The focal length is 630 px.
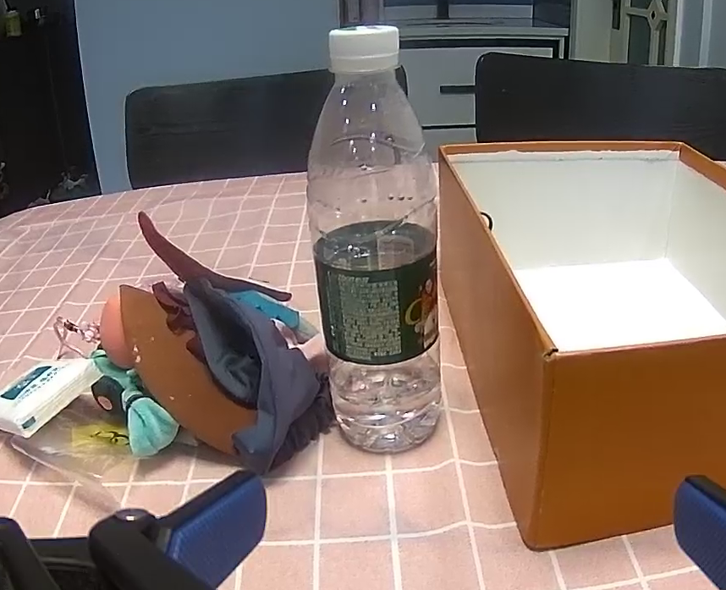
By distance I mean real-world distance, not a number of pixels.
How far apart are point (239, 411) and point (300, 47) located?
6.115 ft

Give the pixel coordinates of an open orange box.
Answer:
(668, 333)

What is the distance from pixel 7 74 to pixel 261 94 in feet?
8.84

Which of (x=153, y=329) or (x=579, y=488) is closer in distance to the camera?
(x=579, y=488)

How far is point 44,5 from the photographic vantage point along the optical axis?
3.42 metres

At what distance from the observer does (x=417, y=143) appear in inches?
11.44

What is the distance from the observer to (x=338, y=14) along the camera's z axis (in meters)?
1.97

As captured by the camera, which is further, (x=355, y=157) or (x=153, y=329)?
(x=153, y=329)

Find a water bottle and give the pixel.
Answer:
[374,239]

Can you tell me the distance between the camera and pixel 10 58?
278.4 centimetres

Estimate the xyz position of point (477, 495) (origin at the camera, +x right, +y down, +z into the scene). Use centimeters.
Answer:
(5.9, 10.6, 32.2)

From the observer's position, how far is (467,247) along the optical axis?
39.5 centimetres

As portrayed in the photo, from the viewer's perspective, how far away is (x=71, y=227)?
0.76 m

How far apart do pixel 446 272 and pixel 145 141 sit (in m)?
0.59

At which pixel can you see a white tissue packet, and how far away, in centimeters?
(35,394), 37.3 centimeters

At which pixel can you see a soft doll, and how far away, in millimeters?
(203,358), 395 millimeters

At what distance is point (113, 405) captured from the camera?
38.9 centimetres

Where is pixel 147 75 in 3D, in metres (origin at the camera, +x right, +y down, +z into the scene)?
(-0.767, -0.752, 2.030)

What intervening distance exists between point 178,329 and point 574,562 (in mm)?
274

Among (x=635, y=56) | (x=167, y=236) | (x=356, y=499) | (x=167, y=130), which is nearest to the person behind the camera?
(x=356, y=499)

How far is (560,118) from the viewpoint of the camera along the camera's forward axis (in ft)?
2.95
